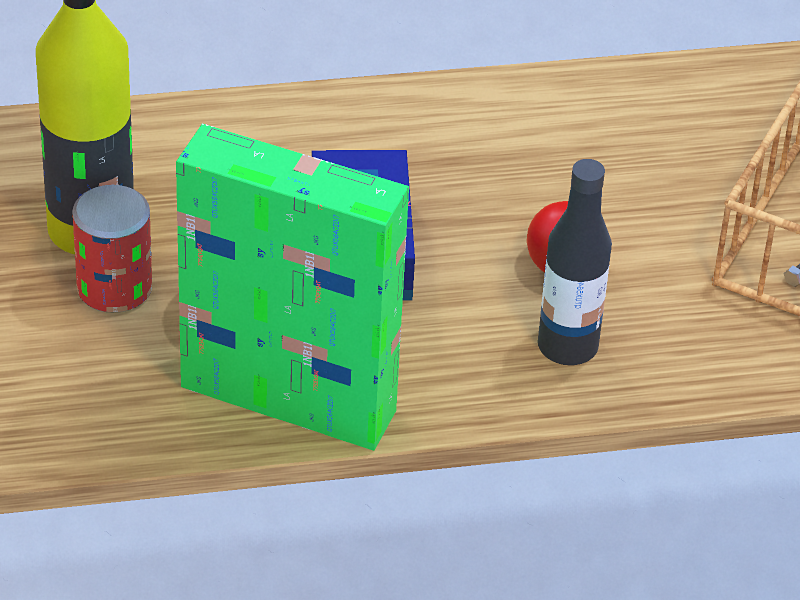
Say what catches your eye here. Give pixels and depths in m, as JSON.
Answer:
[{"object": "box", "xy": [290, 284], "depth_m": 2.561}, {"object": "can", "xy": [112, 248], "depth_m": 2.719}]

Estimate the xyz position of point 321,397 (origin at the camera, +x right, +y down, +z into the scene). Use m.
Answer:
(-0.073, 0.091, 2.650)

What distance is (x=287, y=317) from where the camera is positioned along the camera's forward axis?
8.508 feet

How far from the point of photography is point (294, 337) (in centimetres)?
260.8

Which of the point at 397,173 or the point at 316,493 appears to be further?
the point at 316,493

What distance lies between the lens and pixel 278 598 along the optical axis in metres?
3.704

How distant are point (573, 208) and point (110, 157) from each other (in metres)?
0.460

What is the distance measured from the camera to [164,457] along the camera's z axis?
2658 millimetres

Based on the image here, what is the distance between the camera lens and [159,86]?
4399 mm

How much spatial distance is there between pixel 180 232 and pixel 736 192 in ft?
1.856

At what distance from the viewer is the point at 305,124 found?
9.812 feet

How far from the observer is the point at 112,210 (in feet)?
8.955

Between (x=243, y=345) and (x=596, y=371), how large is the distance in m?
0.356

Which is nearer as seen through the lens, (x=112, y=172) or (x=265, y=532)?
(x=112, y=172)

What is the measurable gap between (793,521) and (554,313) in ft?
3.967

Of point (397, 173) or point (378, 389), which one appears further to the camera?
point (397, 173)

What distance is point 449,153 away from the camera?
296.8 centimetres

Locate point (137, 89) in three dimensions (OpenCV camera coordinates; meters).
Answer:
(-0.405, -0.325, 4.392)
